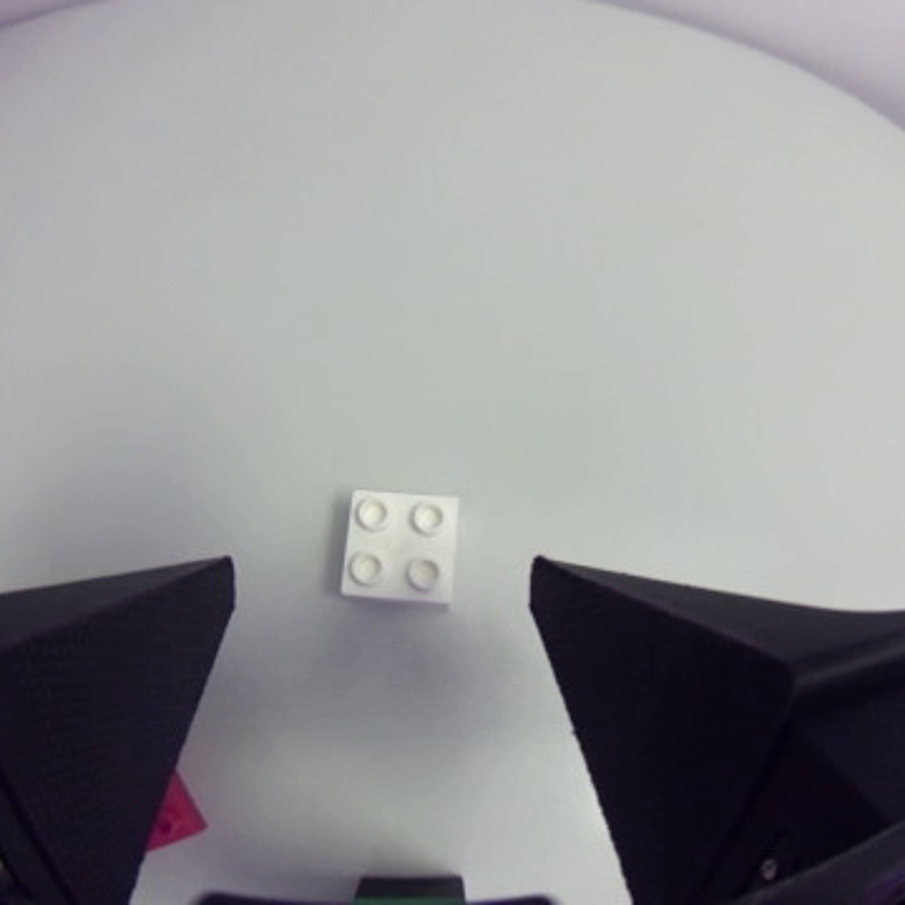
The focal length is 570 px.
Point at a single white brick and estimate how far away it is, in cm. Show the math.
Pixel: (400, 546)
Edge pixels: (346, 542), (456, 552)
Span in pixels = sqrt((456 - 346)**2 + (552 - 542)**2) = 110 px
True span ~ 3.2 cm
Distance = focal length * true span / span in pixels = 570 * 3.2 / 110 = 16.6 cm
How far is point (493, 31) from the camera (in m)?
0.301
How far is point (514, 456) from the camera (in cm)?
18.9
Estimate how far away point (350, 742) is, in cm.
15.5
